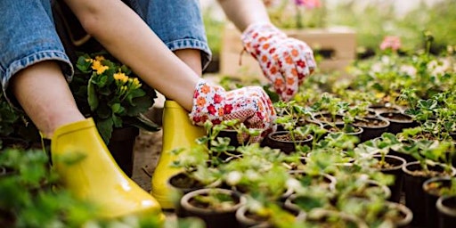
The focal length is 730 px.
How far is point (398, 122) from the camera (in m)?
1.92
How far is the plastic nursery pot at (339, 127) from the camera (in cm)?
184.0
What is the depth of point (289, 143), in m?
1.73
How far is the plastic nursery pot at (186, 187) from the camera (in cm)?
141.7
